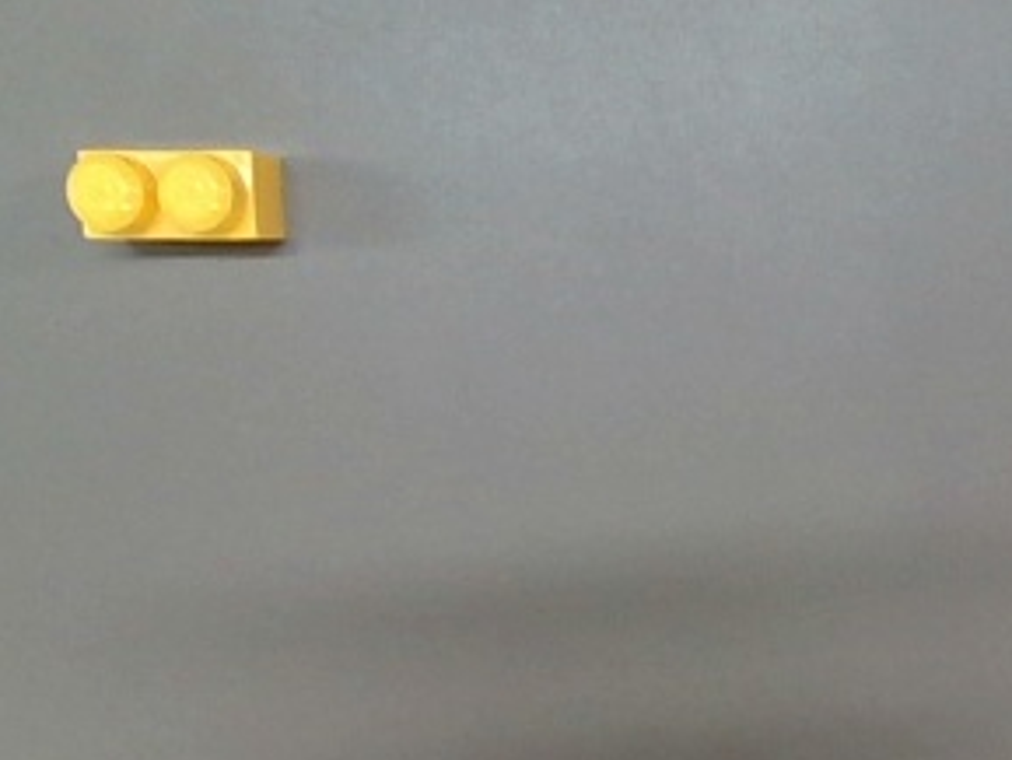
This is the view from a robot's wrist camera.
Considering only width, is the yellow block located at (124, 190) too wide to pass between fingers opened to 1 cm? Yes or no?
yes
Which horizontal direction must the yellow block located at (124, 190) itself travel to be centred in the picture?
right
